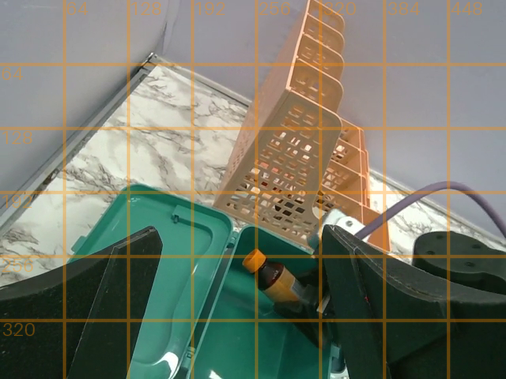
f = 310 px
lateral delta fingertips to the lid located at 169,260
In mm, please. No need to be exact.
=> Left 98 mm
